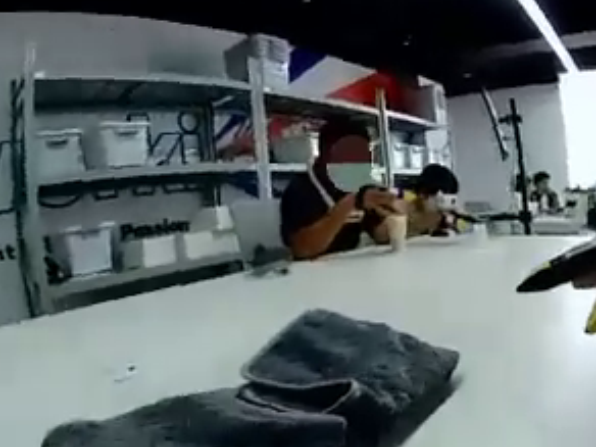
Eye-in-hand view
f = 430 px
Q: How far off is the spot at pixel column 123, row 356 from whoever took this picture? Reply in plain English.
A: It's roughly 1.9 ft from the lens.
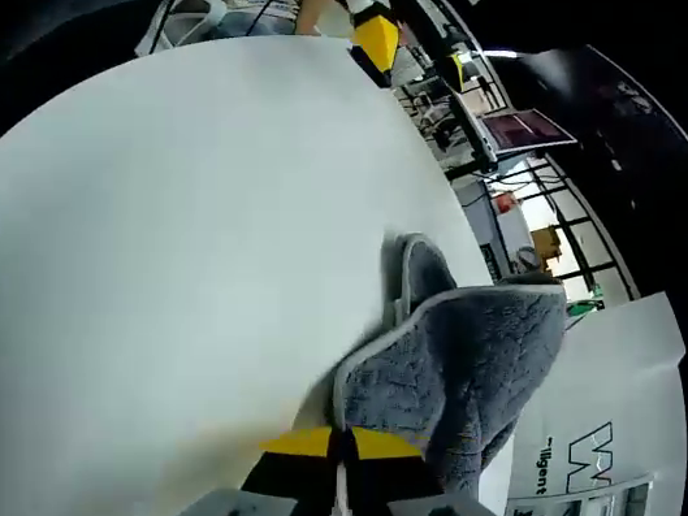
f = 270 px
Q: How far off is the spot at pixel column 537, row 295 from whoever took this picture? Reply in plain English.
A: It's roughly 0.6 ft from the lens.
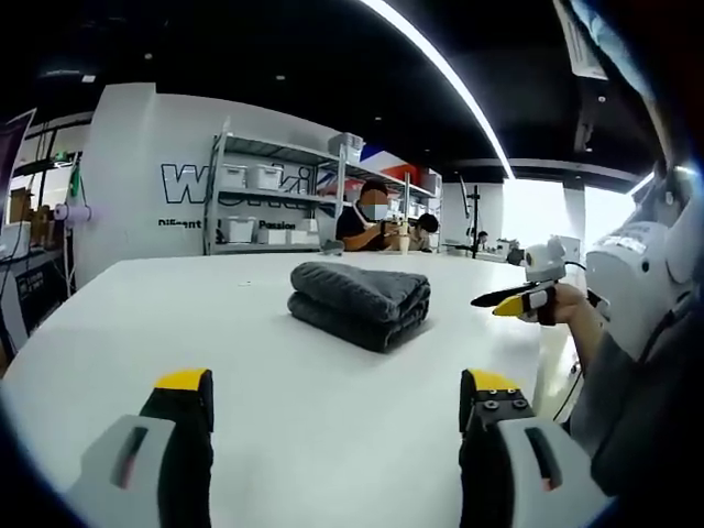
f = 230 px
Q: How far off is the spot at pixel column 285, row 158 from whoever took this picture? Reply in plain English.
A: It's roughly 9.1 ft from the lens.
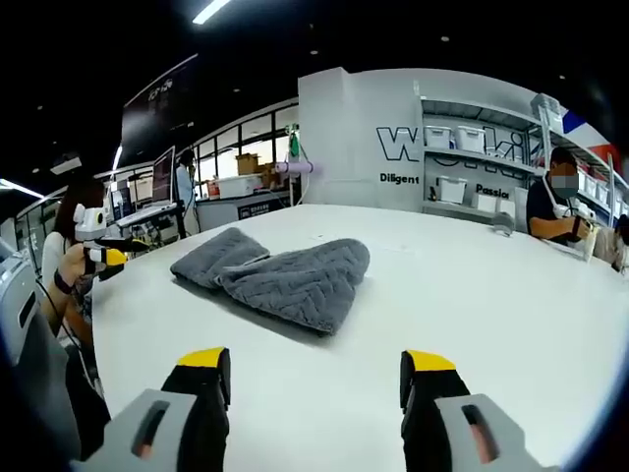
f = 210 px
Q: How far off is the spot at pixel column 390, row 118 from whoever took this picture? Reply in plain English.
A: It's roughly 7.1 ft from the lens.
